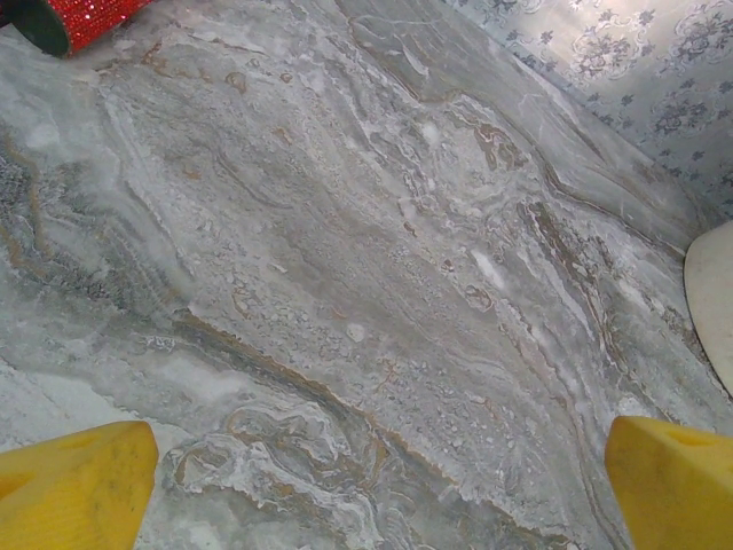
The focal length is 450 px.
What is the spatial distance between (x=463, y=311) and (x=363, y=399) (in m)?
0.091

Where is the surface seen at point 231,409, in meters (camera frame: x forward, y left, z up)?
(0.200, 0.063, -0.060)

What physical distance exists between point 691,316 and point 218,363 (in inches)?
16.05

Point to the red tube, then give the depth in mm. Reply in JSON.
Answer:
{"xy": [80, 17], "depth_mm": 211}

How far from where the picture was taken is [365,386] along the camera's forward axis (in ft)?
0.767

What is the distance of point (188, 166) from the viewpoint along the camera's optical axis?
9.25 inches

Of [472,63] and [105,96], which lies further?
[472,63]

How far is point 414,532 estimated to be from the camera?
0.709ft

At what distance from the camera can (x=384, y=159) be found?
302 mm

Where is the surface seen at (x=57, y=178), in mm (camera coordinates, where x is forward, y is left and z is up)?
(203, 144, 45)

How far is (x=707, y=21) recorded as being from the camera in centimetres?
40.4

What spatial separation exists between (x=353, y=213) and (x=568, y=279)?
0.180 metres

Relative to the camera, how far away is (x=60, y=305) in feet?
0.607

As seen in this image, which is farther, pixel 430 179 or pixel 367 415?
pixel 430 179

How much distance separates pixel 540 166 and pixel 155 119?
11.70 inches

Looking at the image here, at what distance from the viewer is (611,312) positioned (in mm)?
351

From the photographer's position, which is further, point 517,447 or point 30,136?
point 517,447

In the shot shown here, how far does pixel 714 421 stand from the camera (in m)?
0.359
